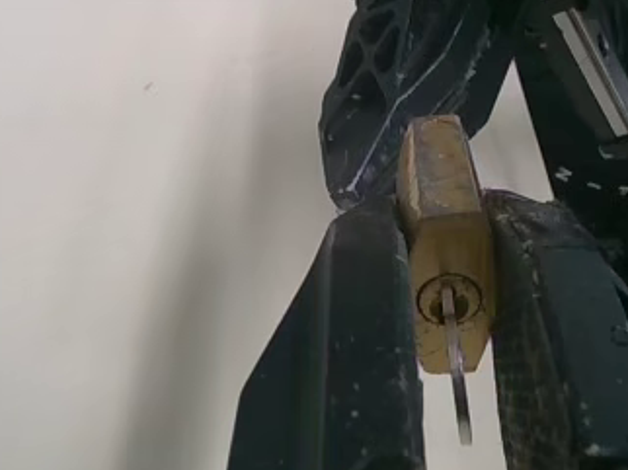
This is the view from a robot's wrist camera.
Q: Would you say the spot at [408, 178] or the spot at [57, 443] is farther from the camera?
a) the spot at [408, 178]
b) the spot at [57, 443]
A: b) the spot at [57, 443]
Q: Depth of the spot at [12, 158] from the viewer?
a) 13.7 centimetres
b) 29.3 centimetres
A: b) 29.3 centimetres
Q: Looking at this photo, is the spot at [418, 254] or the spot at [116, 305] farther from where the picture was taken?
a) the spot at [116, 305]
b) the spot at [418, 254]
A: a) the spot at [116, 305]
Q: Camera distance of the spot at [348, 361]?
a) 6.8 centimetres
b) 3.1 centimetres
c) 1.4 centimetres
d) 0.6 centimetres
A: a) 6.8 centimetres
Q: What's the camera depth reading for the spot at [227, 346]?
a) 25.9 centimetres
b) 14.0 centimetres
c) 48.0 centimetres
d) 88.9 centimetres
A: a) 25.9 centimetres
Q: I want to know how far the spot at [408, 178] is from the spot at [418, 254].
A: 1.2 centimetres.
